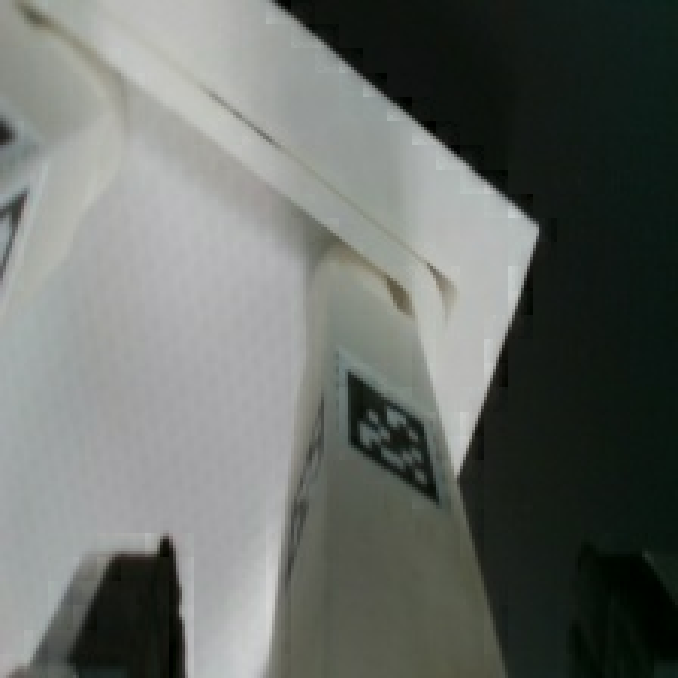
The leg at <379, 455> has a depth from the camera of 9.7 cm.
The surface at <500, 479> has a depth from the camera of 21.0 cm.
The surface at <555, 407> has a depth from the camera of 20.6 cm.
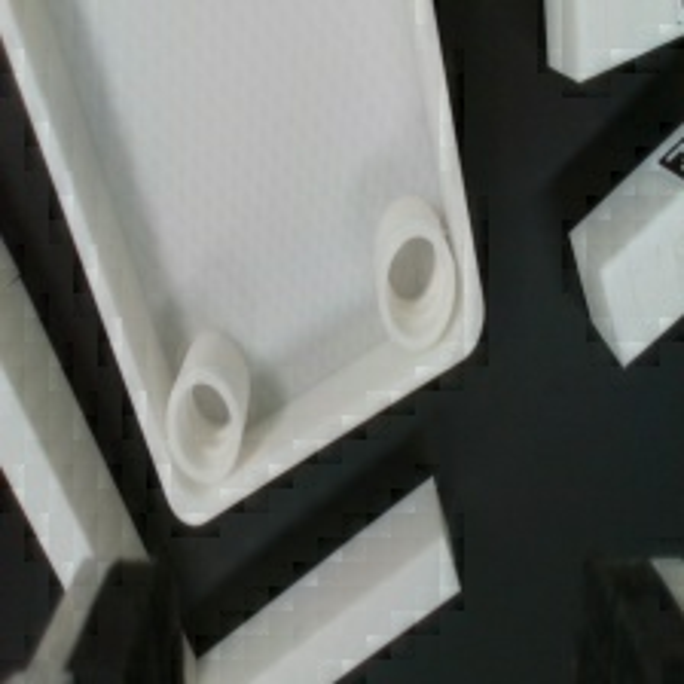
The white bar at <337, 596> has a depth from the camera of 24.8 cm.
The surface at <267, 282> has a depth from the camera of 23.0 cm.
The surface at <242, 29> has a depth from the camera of 20.5 cm.
